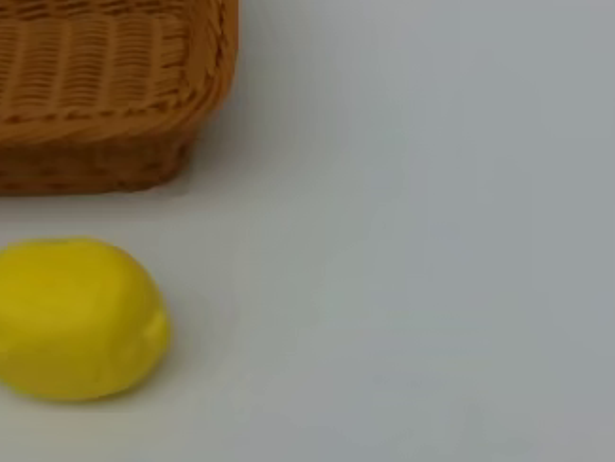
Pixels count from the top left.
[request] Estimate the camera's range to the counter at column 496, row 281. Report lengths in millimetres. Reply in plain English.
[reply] The distance from the camera to the counter at column 496, row 281 is 500 millimetres.
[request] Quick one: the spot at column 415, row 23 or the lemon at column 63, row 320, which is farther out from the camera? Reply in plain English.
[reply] Of the two, the lemon at column 63, row 320 and the spot at column 415, row 23, the farther is the spot at column 415, row 23.
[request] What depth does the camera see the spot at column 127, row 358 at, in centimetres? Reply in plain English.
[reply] The z-distance from the camera to the spot at column 127, row 358 is 44.3 centimetres.
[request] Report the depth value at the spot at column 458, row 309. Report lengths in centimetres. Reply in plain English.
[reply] The depth of the spot at column 458, row 309 is 49.0 centimetres.
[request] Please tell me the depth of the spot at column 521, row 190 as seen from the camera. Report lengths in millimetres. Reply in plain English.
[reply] The camera sees the spot at column 521, row 190 at a depth of 538 millimetres.
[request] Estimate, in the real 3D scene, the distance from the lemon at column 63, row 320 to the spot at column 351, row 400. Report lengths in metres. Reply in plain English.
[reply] Going straight from the lemon at column 63, row 320 to the spot at column 351, row 400 covers 0.119 metres.
